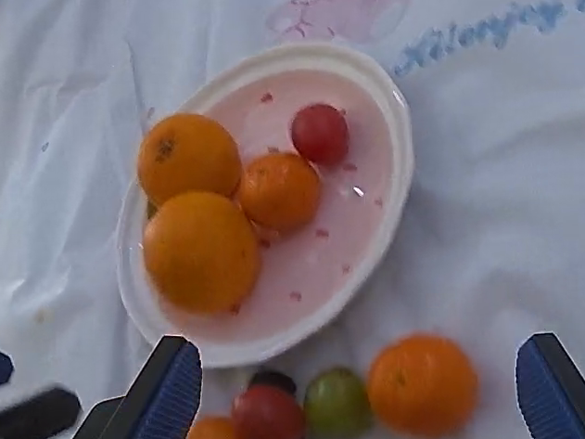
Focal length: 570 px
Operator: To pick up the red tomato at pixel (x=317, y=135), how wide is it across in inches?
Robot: 1.3 inches
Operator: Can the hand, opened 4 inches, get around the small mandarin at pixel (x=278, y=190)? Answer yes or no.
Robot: yes
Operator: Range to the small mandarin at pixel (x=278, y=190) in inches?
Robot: 11.5 inches
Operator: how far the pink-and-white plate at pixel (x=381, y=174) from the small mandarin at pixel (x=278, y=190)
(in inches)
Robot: 2.1 inches
